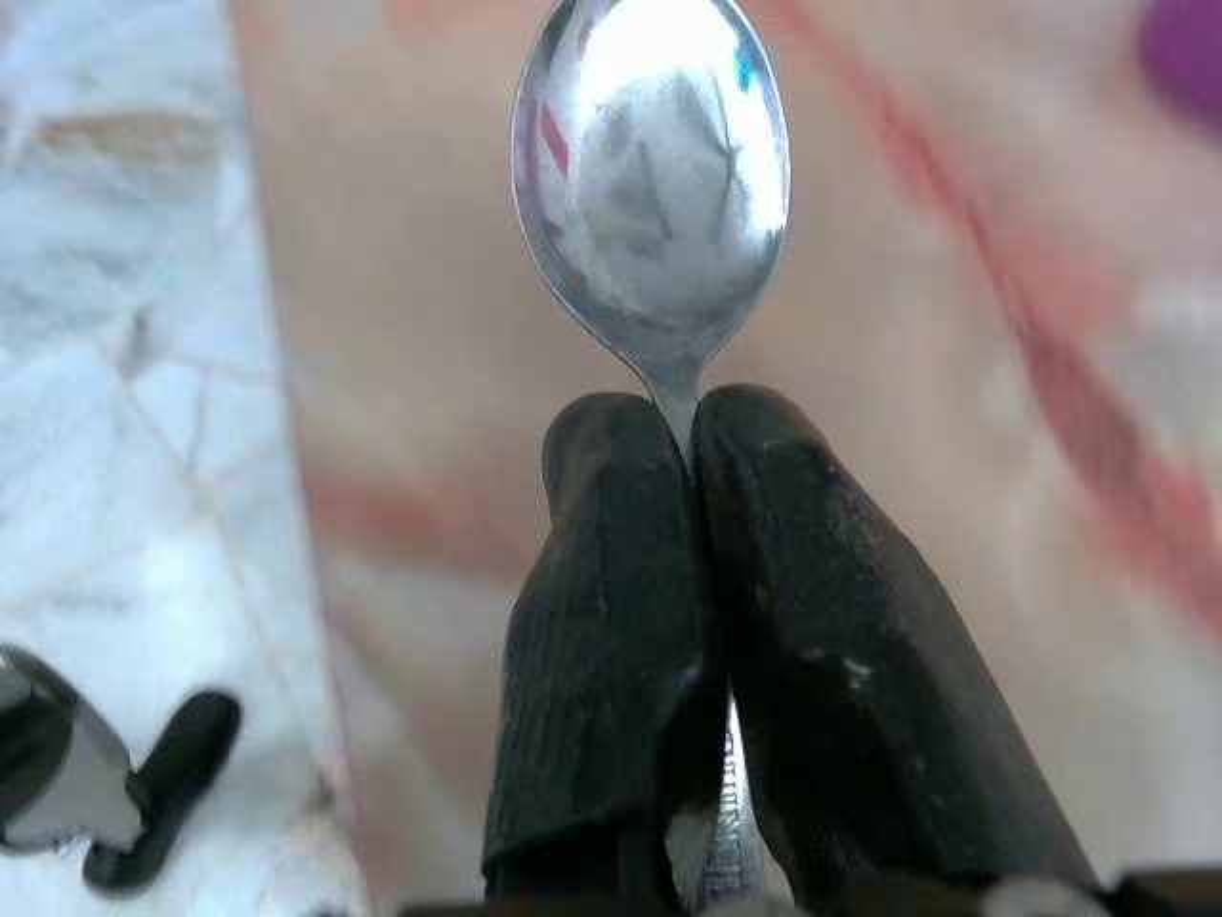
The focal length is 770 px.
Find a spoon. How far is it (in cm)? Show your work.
Position in the image: (650, 176)
Opposite edges: (522, 231), (783, 231)
Apparent size = 783 − 522 = 261 px
Actual size ≈ 3.8 cm
Distance from the camera = focal length × actual size ÷ apparent size = 770 × 3.8 ÷ 261 = 11.2 cm
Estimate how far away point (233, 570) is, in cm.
77.8
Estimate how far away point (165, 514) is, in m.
0.81
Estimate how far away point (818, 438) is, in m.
0.08
